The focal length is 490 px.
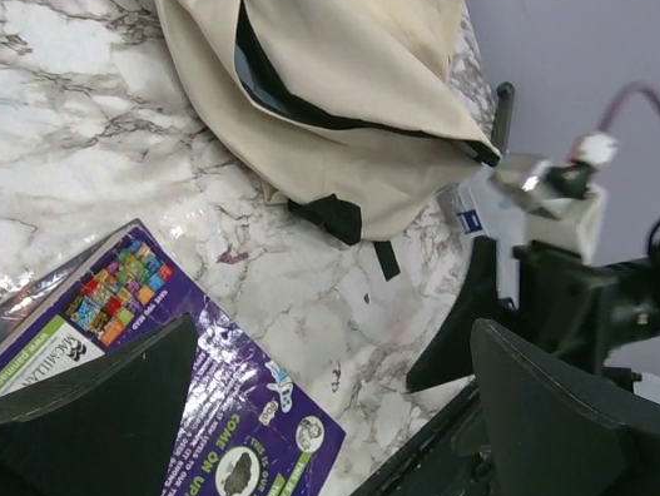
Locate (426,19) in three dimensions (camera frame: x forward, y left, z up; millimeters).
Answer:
(460, -90, 213)

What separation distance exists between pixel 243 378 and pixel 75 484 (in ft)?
0.679

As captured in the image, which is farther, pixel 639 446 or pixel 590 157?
pixel 590 157

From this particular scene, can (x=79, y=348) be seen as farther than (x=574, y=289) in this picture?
No

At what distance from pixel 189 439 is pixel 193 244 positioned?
0.130m

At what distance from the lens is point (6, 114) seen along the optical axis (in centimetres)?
27.2

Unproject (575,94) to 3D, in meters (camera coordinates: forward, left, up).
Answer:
(0.743, -0.378, 0.236)

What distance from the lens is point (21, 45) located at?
0.286 meters

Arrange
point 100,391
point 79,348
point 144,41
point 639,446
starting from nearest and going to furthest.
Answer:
point 639,446 < point 100,391 < point 79,348 < point 144,41

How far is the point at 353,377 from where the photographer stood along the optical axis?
16.46 inches

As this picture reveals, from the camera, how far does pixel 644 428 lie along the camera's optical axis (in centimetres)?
6.4

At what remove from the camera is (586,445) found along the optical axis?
0.073 metres

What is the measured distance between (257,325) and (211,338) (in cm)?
8.1

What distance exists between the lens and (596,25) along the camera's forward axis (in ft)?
2.319

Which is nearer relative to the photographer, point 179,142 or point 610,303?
point 610,303

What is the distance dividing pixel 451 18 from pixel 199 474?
0.564 metres

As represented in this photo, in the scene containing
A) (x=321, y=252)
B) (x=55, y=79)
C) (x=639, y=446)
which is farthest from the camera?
(x=321, y=252)

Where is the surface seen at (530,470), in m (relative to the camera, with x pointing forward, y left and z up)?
(0.097, -0.041, -0.046)

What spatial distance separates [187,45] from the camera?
1.094 ft

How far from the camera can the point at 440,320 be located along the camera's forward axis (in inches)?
21.07

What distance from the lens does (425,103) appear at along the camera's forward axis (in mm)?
354

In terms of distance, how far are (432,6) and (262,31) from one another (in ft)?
0.918
